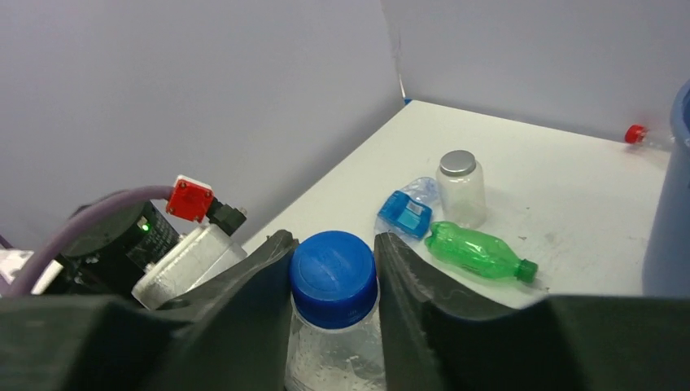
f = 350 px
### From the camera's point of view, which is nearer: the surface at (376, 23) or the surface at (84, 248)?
surface at (84, 248)

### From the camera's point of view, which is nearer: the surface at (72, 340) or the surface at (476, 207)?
surface at (72, 340)

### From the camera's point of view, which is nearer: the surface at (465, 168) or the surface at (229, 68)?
surface at (465, 168)

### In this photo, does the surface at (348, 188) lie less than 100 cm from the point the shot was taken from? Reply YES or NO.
YES

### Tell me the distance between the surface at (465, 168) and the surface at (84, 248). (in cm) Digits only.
47.4

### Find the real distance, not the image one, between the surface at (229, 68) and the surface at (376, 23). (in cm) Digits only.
38.9

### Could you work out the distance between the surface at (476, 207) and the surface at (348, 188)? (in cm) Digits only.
29.6

